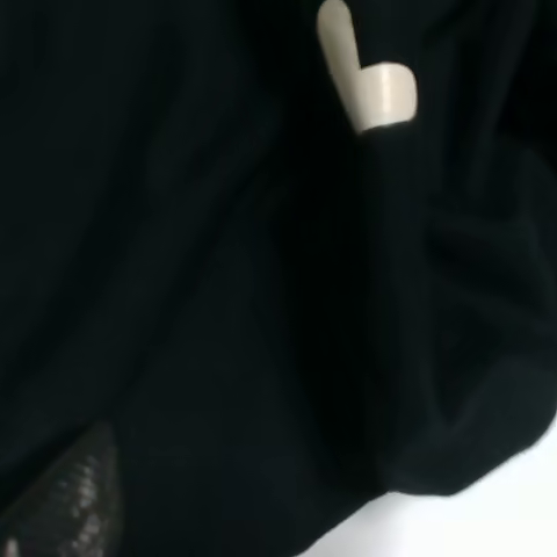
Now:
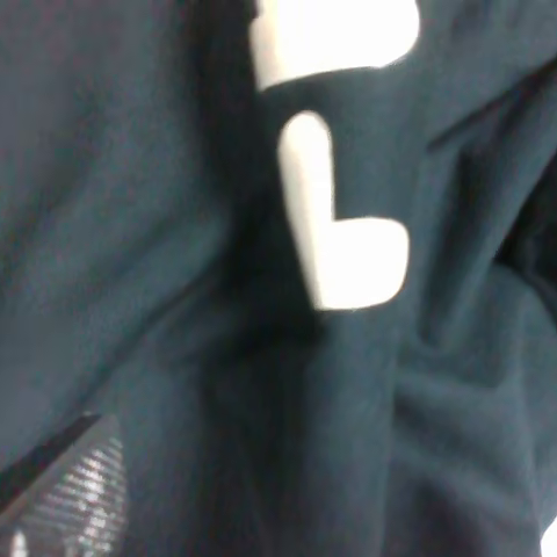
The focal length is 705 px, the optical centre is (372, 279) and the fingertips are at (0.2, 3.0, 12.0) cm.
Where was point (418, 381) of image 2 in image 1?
[446, 218]
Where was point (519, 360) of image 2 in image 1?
[528, 202]
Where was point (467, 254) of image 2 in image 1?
[475, 121]
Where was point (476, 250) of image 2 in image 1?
[482, 116]
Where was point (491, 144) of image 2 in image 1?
[482, 31]
